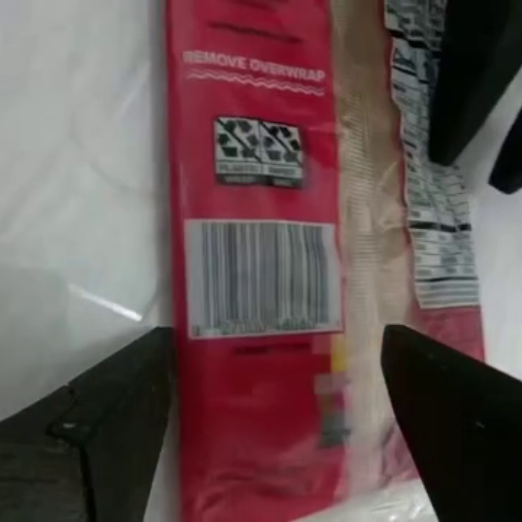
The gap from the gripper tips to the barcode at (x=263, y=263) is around 2.0 centimeters.
